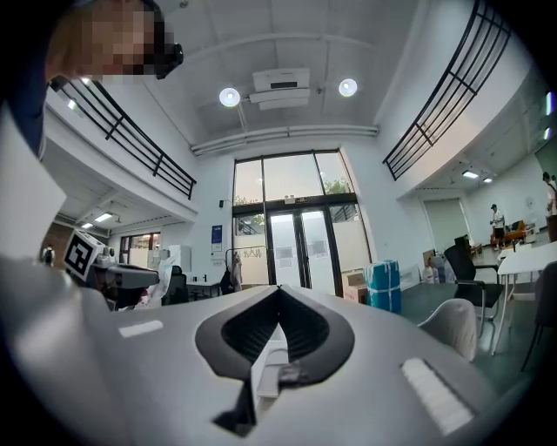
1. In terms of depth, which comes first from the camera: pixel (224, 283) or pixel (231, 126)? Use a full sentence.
Between pixel (224, 283) and pixel (231, 126), the lens is nearest to pixel (224, 283).
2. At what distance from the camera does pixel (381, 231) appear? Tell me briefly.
Along the camera's viewing axis, pixel (381, 231) is 8.9 feet out.
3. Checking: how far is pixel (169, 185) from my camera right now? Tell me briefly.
The camera sees pixel (169, 185) at a depth of 8.5 feet.
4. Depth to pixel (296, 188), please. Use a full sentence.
In this image, the depth of pixel (296, 188) is roughly 11.4 feet.
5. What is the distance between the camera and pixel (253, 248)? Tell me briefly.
The distance between the lens and pixel (253, 248) is 10.2 feet.
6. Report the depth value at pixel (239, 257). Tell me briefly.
The image puts pixel (239, 257) at a depth of 10.0 feet.
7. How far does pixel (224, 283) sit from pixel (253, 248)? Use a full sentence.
The segment joining pixel (253, 248) and pixel (224, 283) has a length of 3.4 feet.
